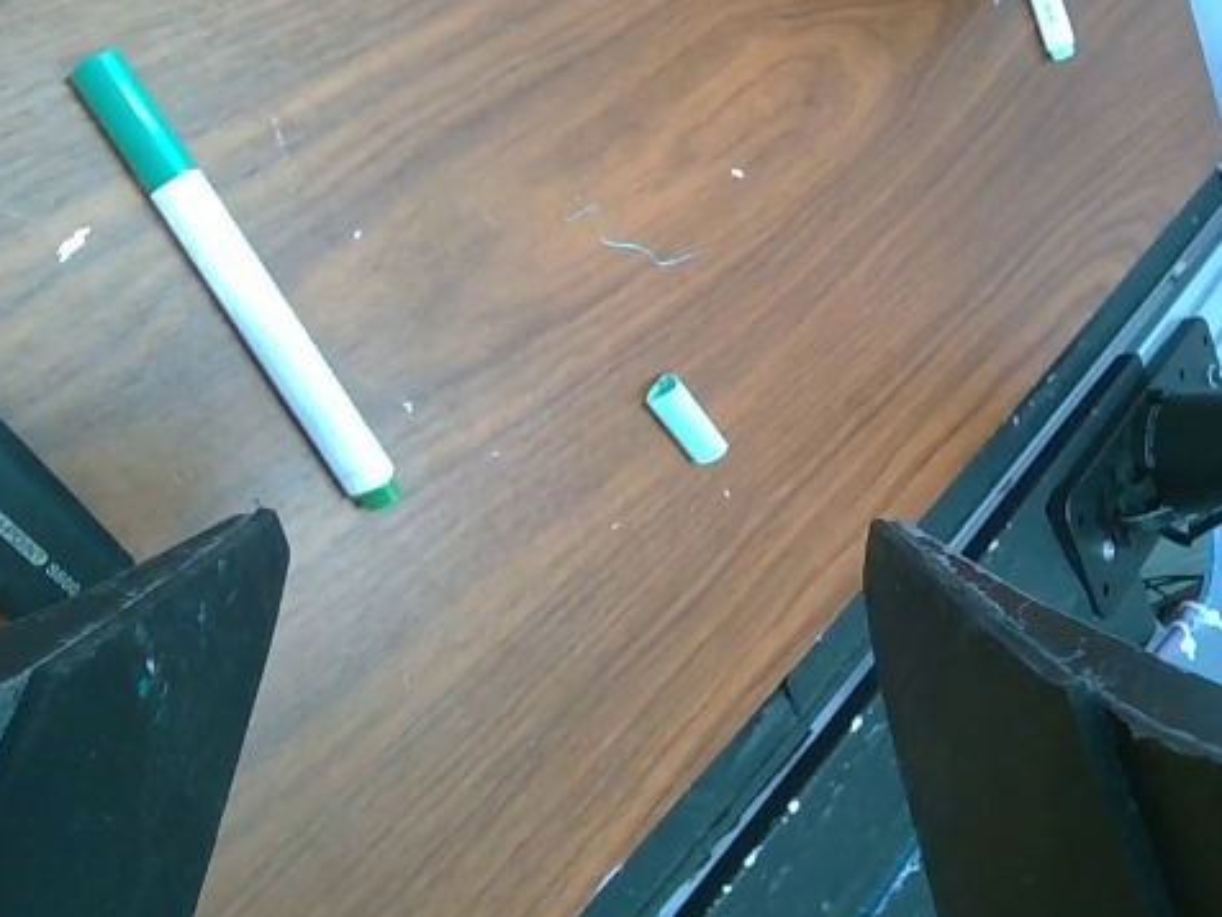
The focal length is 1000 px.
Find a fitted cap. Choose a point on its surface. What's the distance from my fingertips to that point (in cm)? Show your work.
Where the fingertips would meet: pixel (569, 538), depth ≈ 14.8 cm
Fitted cap: pixel (129, 116), depth ≈ 21.8 cm
Forward = object depth − fingertip depth = 21.8 − 14.8 = 7.0 cm
Right of the fingertips ≈ -10.0 cm
Down from the fingertips ≈ -8.0 cm
Total distance = √(forward² + right² + down²) = √(7.0² + (-10.0)² + (-8.0)²) = 14.6 cm
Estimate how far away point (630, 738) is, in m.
0.31
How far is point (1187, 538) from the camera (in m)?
0.51
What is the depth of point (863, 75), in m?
0.40
